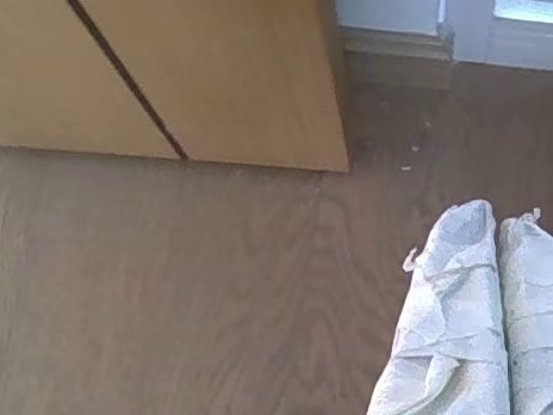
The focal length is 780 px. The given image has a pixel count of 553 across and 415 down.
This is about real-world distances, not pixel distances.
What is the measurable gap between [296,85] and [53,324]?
13.28 inches

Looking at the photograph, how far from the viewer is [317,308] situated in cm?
72.6

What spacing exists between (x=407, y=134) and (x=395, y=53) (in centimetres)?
7.9

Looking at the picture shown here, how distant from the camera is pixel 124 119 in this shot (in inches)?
27.51

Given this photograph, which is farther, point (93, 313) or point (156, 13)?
point (93, 313)

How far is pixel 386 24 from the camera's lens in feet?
2.37

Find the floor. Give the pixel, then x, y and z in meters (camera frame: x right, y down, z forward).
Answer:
[7, 363], at (-0.239, 0.143, 0.751)

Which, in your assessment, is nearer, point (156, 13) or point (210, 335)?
point (156, 13)

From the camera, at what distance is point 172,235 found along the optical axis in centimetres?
76.9

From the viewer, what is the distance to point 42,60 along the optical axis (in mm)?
616

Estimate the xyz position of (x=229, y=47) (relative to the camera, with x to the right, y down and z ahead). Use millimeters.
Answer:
(-29, -109, 557)

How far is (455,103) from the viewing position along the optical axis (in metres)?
0.77

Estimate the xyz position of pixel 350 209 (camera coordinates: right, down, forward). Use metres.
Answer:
(0.074, 0.002, 0.753)

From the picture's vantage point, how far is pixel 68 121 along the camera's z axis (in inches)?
28.22

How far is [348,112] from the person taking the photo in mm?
679

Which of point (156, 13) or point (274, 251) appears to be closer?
point (156, 13)

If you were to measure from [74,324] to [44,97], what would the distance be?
8.28 inches

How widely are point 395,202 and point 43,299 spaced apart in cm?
34.0
